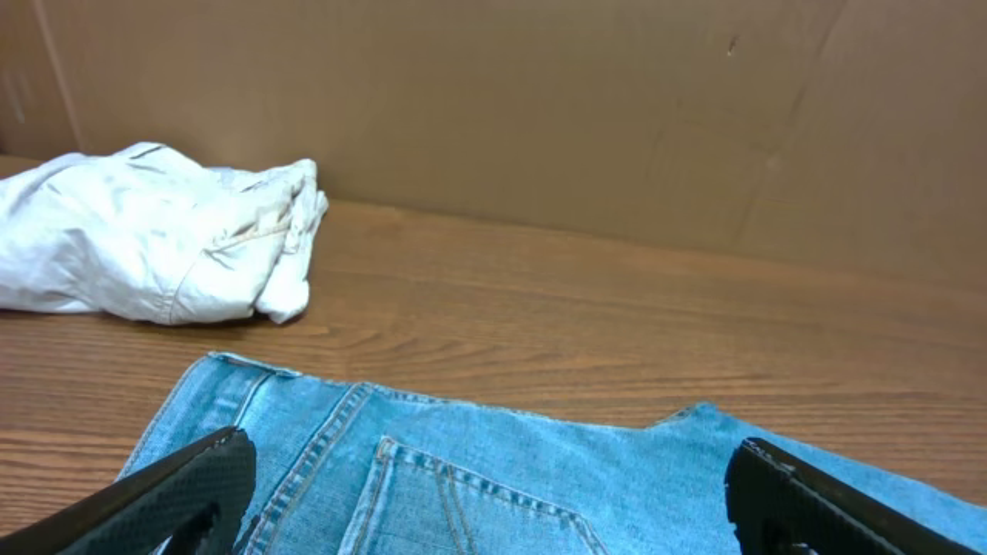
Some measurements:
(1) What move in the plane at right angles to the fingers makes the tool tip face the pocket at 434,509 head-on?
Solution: 3.2 cm to the left; 14.5 cm down
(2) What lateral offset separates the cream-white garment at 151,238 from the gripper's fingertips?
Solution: 25.1 cm to the left
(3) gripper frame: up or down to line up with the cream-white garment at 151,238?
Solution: down
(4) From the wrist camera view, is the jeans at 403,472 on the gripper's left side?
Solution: yes
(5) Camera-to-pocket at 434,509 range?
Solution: ~25.4 cm
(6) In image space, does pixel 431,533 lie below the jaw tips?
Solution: yes
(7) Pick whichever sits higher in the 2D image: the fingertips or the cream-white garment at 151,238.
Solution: the cream-white garment at 151,238
